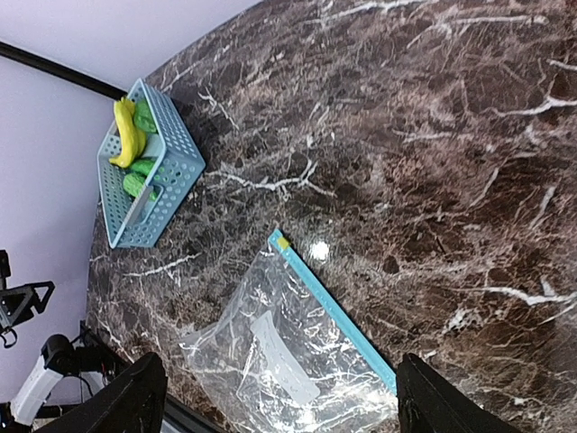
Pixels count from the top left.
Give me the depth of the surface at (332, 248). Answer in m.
0.307 metres
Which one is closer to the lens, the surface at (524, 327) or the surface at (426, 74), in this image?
The surface at (524, 327)
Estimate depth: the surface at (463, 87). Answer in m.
0.244 metres
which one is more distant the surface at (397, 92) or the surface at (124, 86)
The surface at (124, 86)
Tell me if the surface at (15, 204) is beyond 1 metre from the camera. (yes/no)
No
